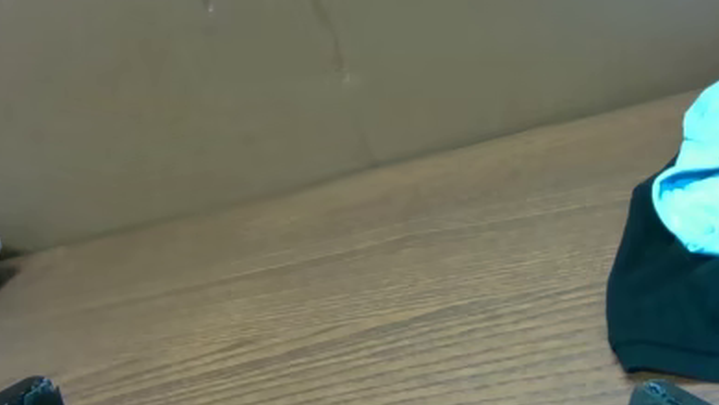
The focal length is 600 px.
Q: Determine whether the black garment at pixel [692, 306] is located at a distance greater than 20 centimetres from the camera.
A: Yes.
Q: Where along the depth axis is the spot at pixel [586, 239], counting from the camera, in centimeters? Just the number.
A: 42.3
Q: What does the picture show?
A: A wood-grain surface against a plain greyish-beige wall, with black and light blue fabric at the right edge and gripper tips in the bottom corners.
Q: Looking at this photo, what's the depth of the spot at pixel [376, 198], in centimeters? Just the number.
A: 58.8
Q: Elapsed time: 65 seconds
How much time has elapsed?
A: 65 seconds
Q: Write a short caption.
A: Dark and pale blue cloth at the edge of a wooden surface.
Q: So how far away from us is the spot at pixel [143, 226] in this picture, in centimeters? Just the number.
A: 72.7
